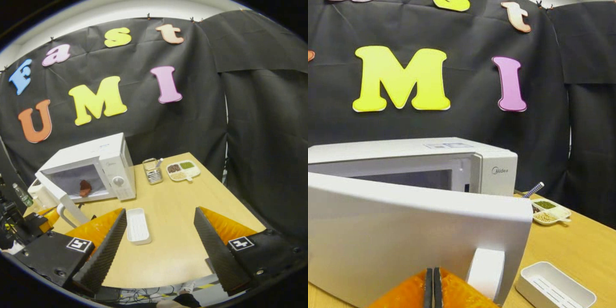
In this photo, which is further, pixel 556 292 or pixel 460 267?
pixel 556 292

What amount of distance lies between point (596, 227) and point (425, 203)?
598mm

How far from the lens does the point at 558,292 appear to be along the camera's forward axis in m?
0.245

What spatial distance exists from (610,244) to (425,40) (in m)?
0.970

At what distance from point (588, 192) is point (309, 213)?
110.8 centimetres

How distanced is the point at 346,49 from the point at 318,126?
32.1 centimetres

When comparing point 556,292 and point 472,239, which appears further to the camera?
point 556,292

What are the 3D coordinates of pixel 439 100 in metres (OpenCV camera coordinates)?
(-0.076, -0.223, 0.736)

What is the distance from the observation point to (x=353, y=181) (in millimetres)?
162

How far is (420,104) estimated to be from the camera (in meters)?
0.703

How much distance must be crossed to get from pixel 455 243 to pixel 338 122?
609mm

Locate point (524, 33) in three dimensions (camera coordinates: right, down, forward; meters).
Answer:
(0.341, -0.733, 0.899)

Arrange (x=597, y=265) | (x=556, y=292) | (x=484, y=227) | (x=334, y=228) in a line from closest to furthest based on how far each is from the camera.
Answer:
1. (x=484, y=227)
2. (x=334, y=228)
3. (x=556, y=292)
4. (x=597, y=265)

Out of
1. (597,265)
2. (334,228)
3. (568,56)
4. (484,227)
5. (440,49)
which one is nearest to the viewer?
(484,227)

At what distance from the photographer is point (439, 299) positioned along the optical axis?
0.278 ft

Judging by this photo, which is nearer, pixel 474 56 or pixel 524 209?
pixel 524 209

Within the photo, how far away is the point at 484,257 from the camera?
12.5 centimetres

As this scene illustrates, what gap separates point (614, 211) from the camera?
2.821 feet

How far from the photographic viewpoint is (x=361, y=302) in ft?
0.604

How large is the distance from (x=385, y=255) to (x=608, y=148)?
107.7 centimetres

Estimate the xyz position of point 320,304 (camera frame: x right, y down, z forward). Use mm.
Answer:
(-218, 261, 184)

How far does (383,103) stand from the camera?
0.640 m

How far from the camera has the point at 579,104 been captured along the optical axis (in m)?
0.949
